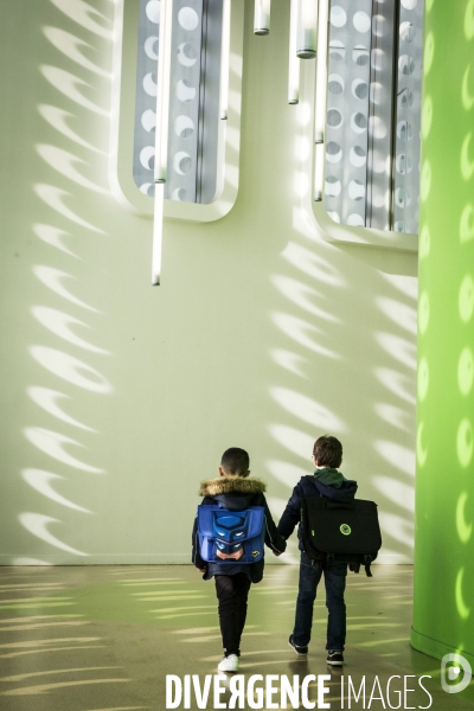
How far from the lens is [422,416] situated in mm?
4898

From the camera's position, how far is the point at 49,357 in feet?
25.9

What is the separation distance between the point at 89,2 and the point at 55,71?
2.57 ft

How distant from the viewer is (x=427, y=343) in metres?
4.90

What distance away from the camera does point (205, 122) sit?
8.89m

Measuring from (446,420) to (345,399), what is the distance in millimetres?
4404

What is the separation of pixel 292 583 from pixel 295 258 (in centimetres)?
335

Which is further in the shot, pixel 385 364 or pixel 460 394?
pixel 385 364

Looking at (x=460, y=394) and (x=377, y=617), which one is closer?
(x=460, y=394)

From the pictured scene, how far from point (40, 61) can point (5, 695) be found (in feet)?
20.2

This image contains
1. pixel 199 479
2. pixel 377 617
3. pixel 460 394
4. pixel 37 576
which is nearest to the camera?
pixel 460 394

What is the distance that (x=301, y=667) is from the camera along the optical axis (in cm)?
420

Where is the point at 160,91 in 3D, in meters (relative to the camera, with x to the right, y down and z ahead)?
(-0.52, -1.79, 5.83)

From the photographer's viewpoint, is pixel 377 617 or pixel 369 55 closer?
pixel 377 617

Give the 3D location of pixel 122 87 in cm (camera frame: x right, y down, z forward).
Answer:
(-109, -256, 820)

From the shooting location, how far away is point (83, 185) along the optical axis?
8148mm

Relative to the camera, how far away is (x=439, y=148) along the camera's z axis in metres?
4.88

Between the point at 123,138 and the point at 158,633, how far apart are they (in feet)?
16.1

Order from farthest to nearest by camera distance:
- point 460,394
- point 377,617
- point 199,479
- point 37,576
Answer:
point 199,479
point 37,576
point 377,617
point 460,394

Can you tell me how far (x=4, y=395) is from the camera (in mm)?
7730

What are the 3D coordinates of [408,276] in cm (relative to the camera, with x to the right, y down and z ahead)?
(188, -86, 942)

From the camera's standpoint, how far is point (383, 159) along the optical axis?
31.8 ft

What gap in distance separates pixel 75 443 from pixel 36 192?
7.72ft
